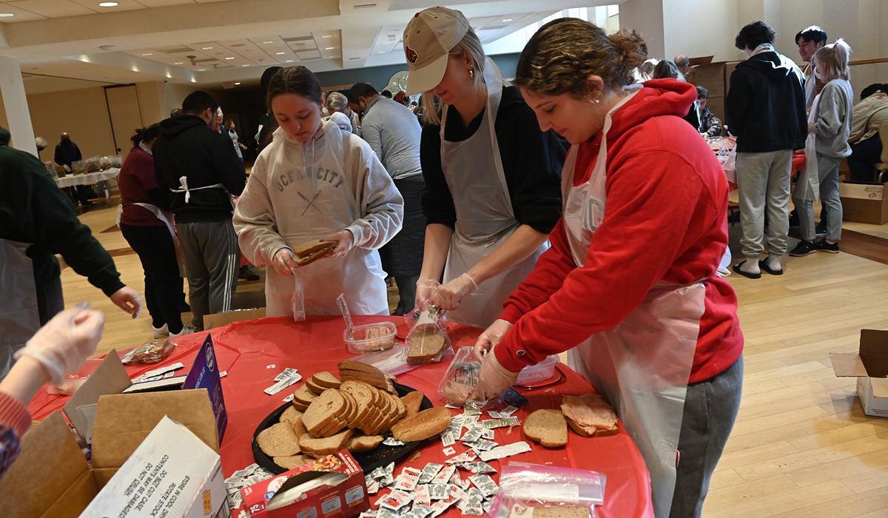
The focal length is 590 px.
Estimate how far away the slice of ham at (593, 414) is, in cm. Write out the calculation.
Endpoints: (562, 414), (616, 414)
Real span: about 11.1 cm
Span in the image = 616 - 562 = 54 px
Distance from the camera = focal length * real span / span in the image = 590 * 11.1 / 54 = 121.3 cm
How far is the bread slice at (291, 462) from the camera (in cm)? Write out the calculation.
Endpoints: (274, 462), (309, 460)
Real span: about 6.9 cm
Span in the image = sqrt((309 - 274)^2 + (462 - 460)^2) = 35 px
Distance from the camera = focal length * real span / span in the image = 590 * 6.9 / 35 = 116.3 cm
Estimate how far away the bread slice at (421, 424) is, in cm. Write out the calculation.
Endpoints: (392, 436), (450, 414)
Real span: about 12.6 cm
Span in the image = sqrt((450 - 392)^2 + (436 - 414)^2) = 62 px
Distance from the camera = focal length * real span / span in the image = 590 * 12.6 / 62 = 119.9 cm
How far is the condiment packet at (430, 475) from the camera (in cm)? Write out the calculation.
Endpoints: (437, 463), (419, 484)
Real span: about 5.1 cm
Span in the image = sqrt((437 - 419)^2 + (484 - 463)^2) = 28 px
Distance from the camera = focal length * real span / span in the image = 590 * 5.1 / 28 = 107.5 cm
